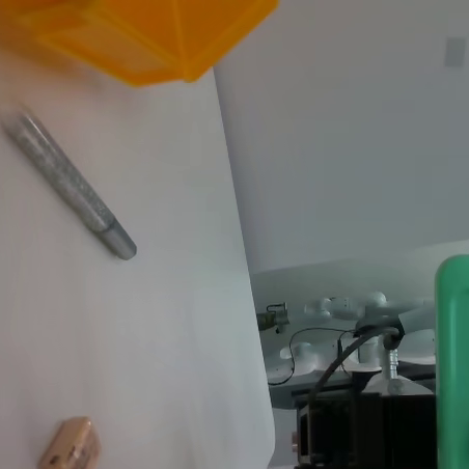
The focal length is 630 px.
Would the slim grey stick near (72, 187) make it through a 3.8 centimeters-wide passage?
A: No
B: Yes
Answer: B
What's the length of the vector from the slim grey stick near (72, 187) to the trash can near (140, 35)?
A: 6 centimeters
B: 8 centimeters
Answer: B
